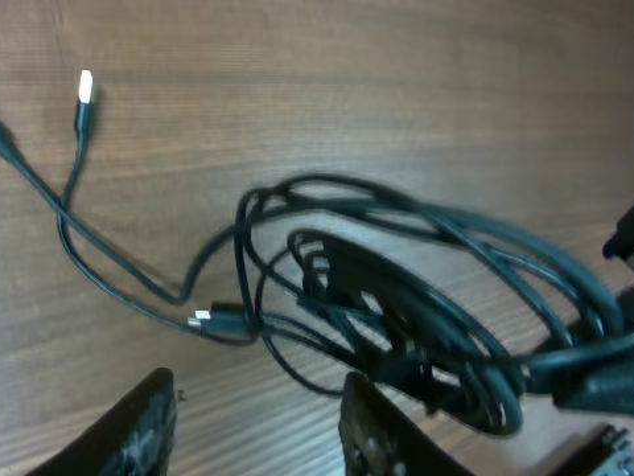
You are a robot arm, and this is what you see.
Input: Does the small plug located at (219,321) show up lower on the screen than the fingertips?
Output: no
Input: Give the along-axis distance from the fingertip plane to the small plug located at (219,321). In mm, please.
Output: 144
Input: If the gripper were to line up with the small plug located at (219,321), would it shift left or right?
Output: left
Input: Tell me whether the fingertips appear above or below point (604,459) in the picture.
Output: above
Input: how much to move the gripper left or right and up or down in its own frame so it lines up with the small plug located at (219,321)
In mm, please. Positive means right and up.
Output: [-27, -89]
